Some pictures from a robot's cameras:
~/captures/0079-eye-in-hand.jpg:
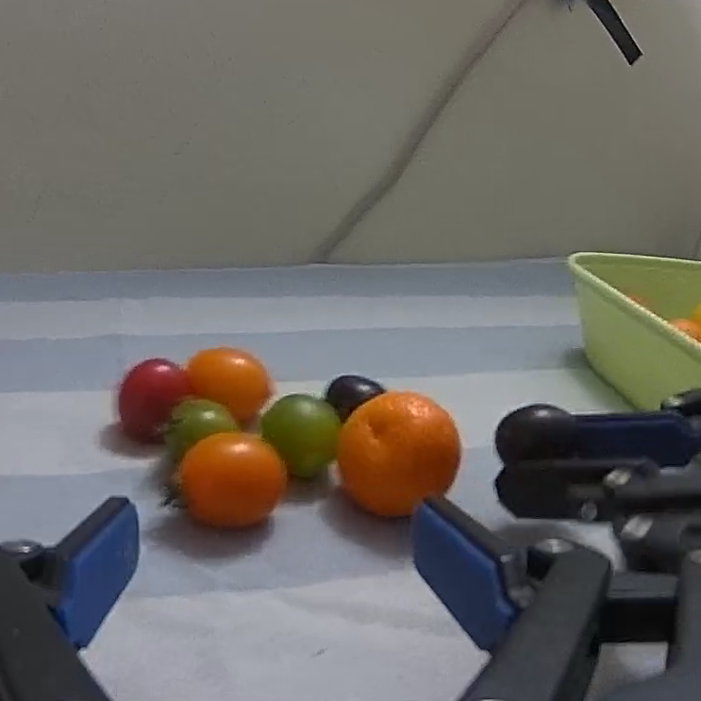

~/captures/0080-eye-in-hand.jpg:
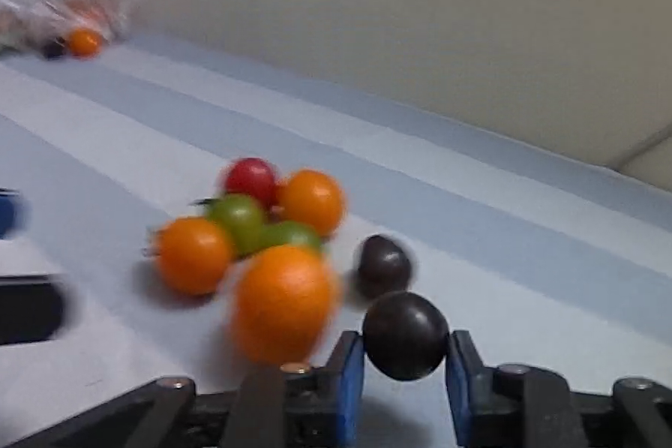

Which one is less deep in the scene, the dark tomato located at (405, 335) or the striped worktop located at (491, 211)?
the dark tomato

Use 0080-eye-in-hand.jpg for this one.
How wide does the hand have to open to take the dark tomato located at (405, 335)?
0.9 inches

